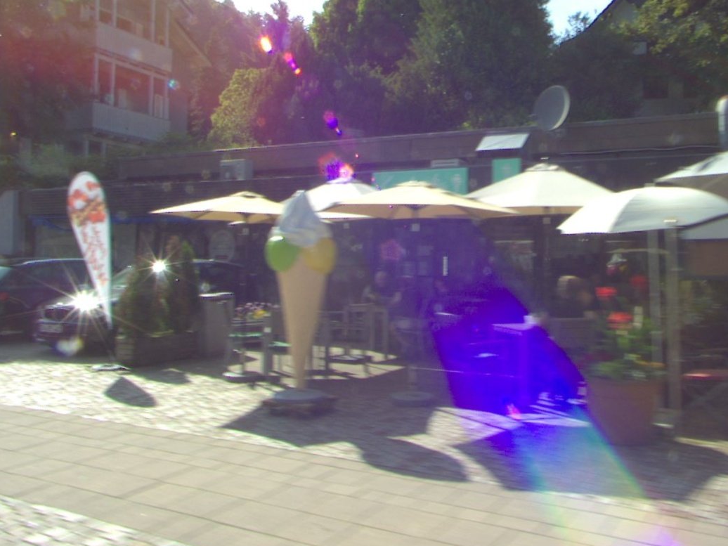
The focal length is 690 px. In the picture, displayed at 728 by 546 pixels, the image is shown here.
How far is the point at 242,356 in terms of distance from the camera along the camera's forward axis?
10.6 metres

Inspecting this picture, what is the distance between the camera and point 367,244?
15.4 meters

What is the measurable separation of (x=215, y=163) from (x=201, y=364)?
1113cm

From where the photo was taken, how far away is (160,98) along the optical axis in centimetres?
3400

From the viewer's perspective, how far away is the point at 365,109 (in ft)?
97.9

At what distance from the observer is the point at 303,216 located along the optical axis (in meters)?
6.63

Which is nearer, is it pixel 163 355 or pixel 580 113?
pixel 163 355

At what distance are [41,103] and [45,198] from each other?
716cm

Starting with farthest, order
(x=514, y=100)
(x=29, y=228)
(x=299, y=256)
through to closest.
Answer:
(x=514, y=100), (x=29, y=228), (x=299, y=256)

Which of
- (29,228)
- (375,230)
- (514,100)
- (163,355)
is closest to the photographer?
(163,355)

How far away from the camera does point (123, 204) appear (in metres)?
17.2

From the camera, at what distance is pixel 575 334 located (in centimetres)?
673

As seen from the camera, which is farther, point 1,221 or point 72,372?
point 1,221

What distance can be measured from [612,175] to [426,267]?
17.0 ft

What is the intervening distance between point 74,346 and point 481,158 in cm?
883

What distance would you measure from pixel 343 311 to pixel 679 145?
25.7 feet

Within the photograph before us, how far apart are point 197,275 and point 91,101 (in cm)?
2147

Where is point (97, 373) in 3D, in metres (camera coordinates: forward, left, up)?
(9.02, 3.33, -1.21)

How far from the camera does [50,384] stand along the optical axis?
834cm

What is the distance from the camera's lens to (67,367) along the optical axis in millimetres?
9534

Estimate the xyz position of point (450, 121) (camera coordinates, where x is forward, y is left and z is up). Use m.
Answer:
(28.96, -3.70, 6.23)

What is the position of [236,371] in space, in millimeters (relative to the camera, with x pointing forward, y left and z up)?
(8772, 1560, -1169)

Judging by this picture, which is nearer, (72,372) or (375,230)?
(72,372)
